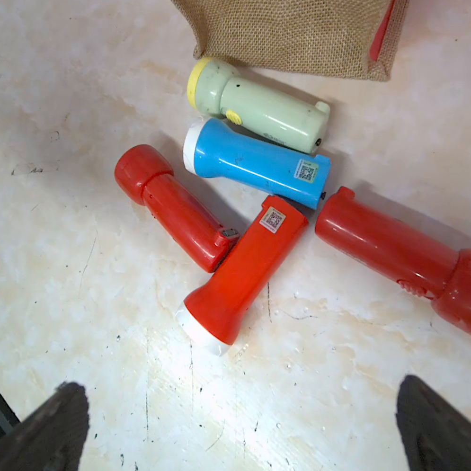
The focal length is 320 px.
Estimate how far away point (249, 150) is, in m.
0.253
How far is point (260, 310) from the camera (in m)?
0.260
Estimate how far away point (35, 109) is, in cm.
38.5
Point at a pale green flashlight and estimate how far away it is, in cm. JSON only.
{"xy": [262, 106], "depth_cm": 25.8}
